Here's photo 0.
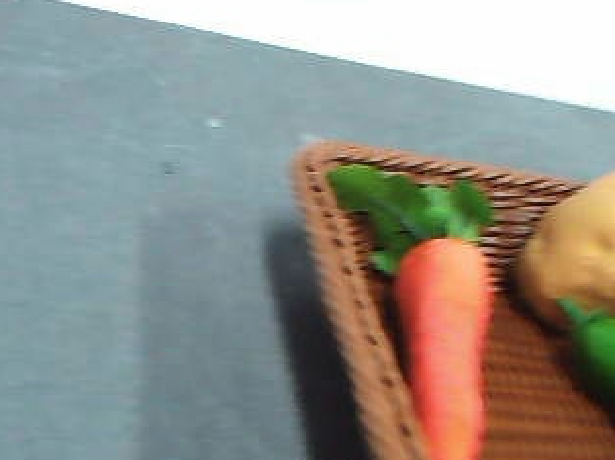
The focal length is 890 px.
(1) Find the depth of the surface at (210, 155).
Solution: The depth of the surface at (210, 155) is 0.526 m.
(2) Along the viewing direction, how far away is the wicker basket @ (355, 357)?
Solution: The wicker basket @ (355, 357) sits 0.268 m from the camera.
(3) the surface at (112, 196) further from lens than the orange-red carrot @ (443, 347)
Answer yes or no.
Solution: yes
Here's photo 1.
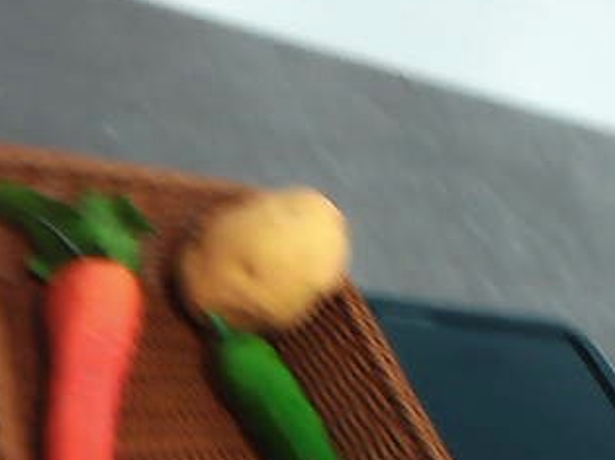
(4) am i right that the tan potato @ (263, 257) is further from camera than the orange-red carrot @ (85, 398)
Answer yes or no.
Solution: yes
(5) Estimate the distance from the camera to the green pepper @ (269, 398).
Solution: Seen from the camera, the green pepper @ (269, 398) lies at a depth of 0.387 m.
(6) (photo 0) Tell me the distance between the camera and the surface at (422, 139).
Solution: The camera sees the surface at (422, 139) at a depth of 0.638 m.
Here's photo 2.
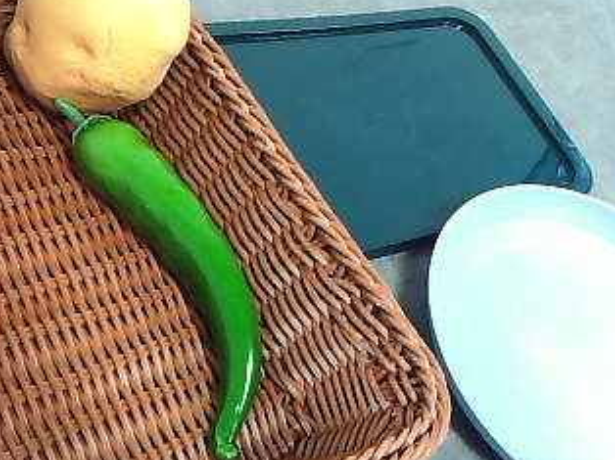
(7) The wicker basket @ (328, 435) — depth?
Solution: Measured from the camera, the wicker basket @ (328, 435) is 0.354 m away.
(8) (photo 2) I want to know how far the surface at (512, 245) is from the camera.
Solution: The surface at (512, 245) is at a depth of 0.491 m.
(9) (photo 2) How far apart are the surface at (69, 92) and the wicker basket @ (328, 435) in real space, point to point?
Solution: distance from the surface at (69, 92) to the wicker basket @ (328, 435) is roughly 0.184 m
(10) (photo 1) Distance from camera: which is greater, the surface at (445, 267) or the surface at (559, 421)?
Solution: Between the surface at (445, 267) and the surface at (559, 421), the one lying at greater depth is the surface at (445, 267).
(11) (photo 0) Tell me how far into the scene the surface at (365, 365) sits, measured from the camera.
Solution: The picture puts the surface at (365, 365) at a depth of 0.264 m.
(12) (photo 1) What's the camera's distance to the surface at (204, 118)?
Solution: Looking through the camera, the surface at (204, 118) is about 0.649 m away.
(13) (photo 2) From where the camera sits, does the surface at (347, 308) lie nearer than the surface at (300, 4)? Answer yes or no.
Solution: yes
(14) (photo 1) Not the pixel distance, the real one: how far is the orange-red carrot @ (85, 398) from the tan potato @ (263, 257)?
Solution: distance from the orange-red carrot @ (85, 398) to the tan potato @ (263, 257) is roughly 0.110 m
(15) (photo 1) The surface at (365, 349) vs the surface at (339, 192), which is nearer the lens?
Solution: Weighing the surface at (365, 349) against the surface at (339, 192) for camera distance, the nearer is the surface at (365, 349).
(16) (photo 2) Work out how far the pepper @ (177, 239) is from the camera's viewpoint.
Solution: The distance from the camera to the pepper @ (177, 239) is 0.371 m.
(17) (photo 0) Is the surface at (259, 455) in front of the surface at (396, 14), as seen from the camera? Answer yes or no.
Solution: yes
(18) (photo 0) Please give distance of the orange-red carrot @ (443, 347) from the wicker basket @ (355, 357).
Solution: The distance separating the orange-red carrot @ (443, 347) and the wicker basket @ (355, 357) is roughly 0.063 m.
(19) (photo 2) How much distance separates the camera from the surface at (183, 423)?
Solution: The surface at (183, 423) lies at roughly 0.352 m from the camera.
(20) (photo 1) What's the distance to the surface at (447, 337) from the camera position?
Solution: The depth of the surface at (447, 337) is 0.555 m.
